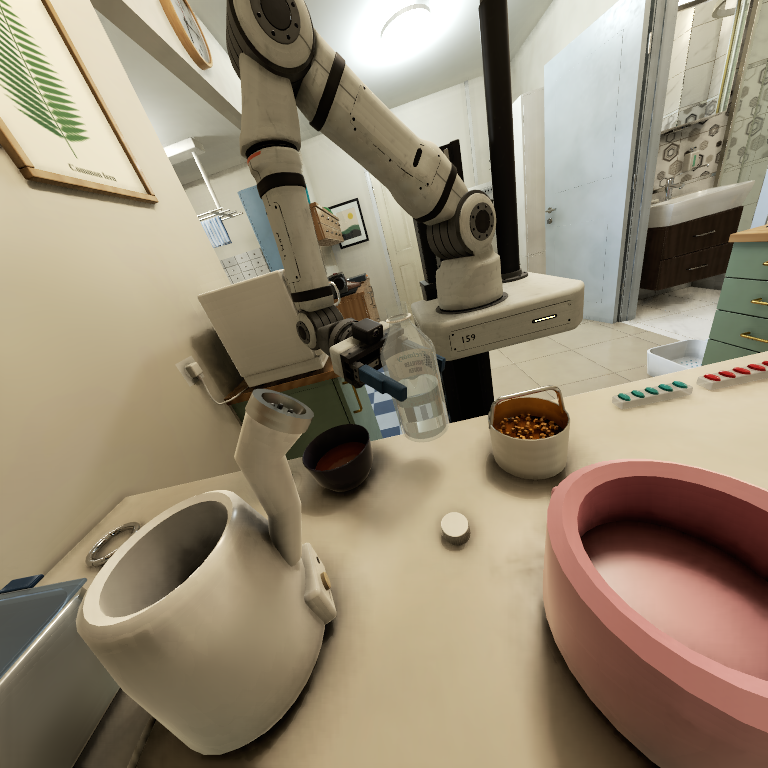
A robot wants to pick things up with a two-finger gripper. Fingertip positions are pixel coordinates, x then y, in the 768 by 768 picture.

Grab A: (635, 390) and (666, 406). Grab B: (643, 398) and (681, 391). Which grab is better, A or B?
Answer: A

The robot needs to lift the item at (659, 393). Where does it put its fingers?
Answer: [[652, 384], [684, 404]]

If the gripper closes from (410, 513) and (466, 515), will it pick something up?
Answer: No

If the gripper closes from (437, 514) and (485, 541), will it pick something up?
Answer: Yes

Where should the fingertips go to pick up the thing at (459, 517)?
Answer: [[433, 535], [478, 527]]

